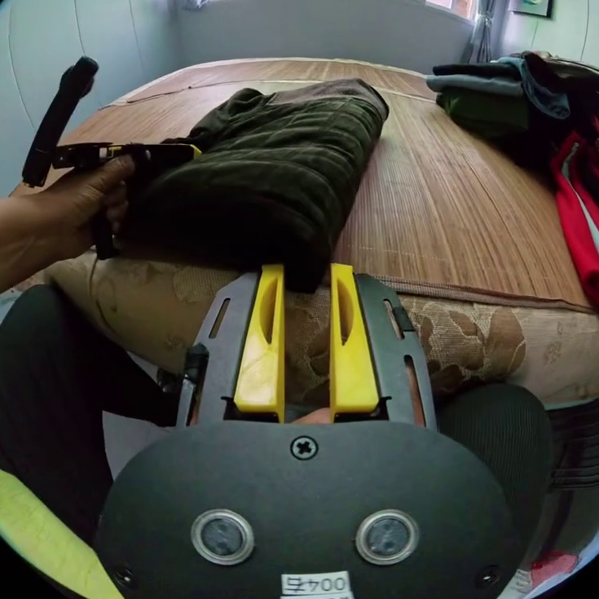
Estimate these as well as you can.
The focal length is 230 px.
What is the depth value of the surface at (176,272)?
20.8cm
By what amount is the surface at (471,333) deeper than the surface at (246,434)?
12.5cm
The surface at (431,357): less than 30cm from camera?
Yes
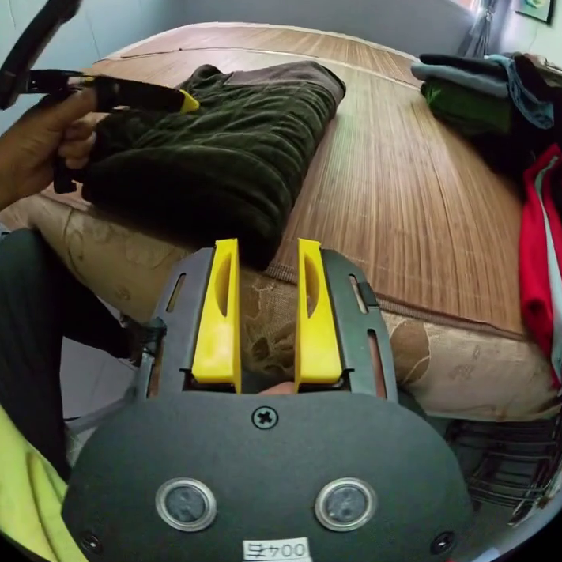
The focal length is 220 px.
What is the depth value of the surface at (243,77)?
27.1cm
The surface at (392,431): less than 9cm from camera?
Yes
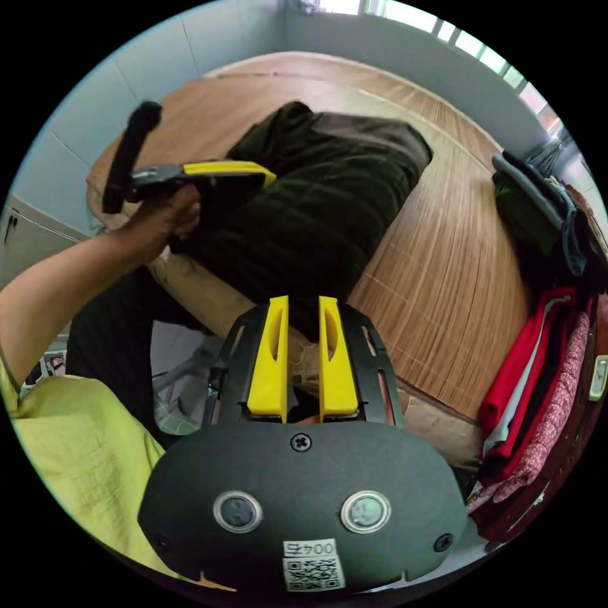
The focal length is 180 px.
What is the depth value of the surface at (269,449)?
4.3cm
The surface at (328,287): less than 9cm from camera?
No
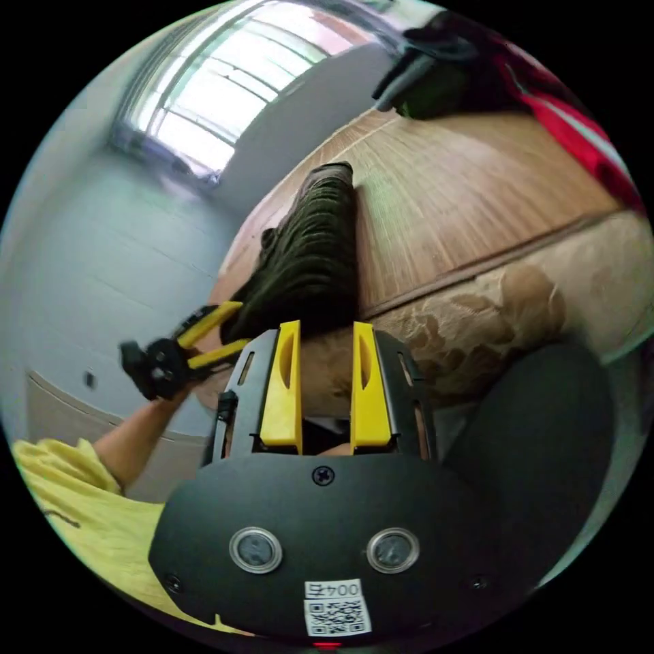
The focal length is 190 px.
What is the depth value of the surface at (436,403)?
19.9cm
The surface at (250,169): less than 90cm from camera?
No
